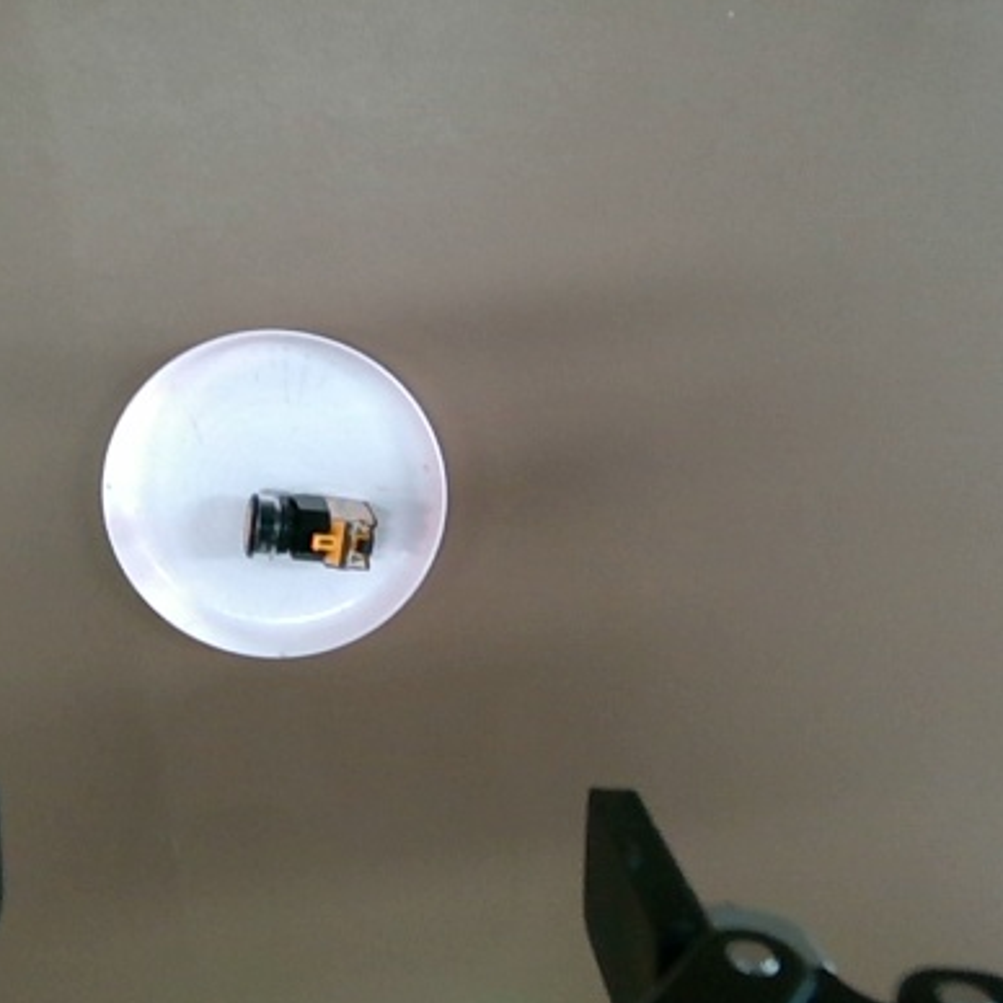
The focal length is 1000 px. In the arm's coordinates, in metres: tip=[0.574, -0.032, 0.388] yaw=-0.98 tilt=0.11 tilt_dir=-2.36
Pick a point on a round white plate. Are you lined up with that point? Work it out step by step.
Round white plate: at (290, 412)
Going straight down, the gripper lands at: (325, 399)
Offset right in the picture: about -0.019 m
Offset up in the picture: about -0.007 m
Picture right, in the arm's axes = (cos(yaw), sin(yaw)) = (cos(-0.98), sin(-0.98)) = (0.557, -0.830)
Picture up, in the arm's axes = (-sin(yaw), cos(yaw)) = (0.830, 0.557)
Move = offset right * picture right + offset up * picture up = -0.019 * (0.557, -0.830) + (-0.007) * (0.830, 0.557) = (-0.016, 0.012) m
Target = tip + move = (0.574, -0.032) + (-0.016, 0.012) = (0.558, -0.020) m
Distance to move = sqrt((-0.016)^2 + 0.012^2) = 0.02000 m
Lined up (within 0.02 m)? 0.02000 >= 0.02, so no
